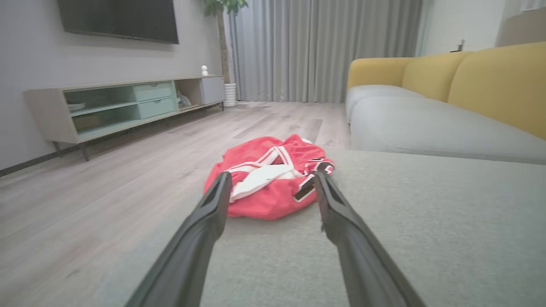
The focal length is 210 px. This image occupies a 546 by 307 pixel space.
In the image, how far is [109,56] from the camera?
1806mm

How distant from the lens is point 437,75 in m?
1.555

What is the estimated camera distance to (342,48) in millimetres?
3297

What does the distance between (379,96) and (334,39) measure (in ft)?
7.290

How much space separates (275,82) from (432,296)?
3.928 m

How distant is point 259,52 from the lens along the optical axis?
365.4 cm

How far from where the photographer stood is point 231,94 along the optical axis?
3324 mm

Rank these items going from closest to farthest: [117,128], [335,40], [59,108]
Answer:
[59,108], [117,128], [335,40]

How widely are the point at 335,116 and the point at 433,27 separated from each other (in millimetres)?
1572

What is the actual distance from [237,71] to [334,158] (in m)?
3.908

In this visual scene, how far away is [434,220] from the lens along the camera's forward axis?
0.831 ft

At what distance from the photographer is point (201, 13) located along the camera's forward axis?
2.871 meters

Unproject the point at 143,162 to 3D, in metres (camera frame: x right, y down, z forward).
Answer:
(-0.888, 0.001, 1.416)

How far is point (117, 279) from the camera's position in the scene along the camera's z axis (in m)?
0.227

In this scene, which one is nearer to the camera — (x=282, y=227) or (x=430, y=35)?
(x=282, y=227)

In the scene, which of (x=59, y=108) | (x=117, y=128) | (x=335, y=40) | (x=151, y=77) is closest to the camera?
(x=59, y=108)

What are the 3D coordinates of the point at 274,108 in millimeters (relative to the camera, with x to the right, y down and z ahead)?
(31, -819, 3156)

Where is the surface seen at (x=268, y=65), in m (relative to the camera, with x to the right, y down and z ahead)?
(-0.078, -1.728, 3.690)

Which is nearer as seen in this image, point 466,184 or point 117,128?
point 466,184

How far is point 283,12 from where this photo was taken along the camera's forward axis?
3311 mm

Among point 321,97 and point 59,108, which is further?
point 321,97

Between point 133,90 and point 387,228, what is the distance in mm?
2105

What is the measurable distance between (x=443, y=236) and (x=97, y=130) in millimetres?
2082
